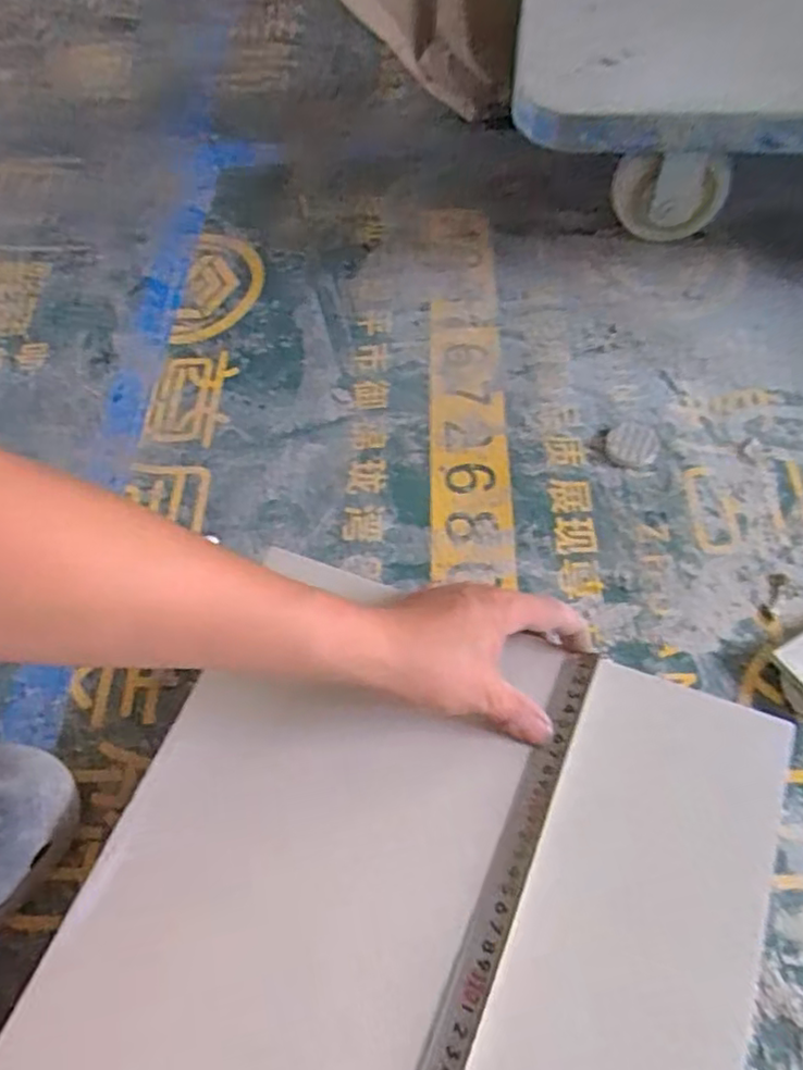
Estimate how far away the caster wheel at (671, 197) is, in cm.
70.7
